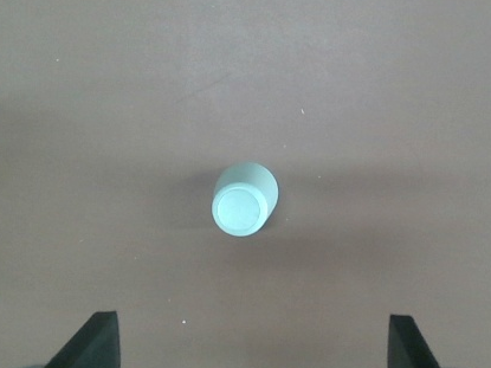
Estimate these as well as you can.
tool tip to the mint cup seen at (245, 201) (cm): 30
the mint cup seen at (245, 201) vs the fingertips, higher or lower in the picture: higher
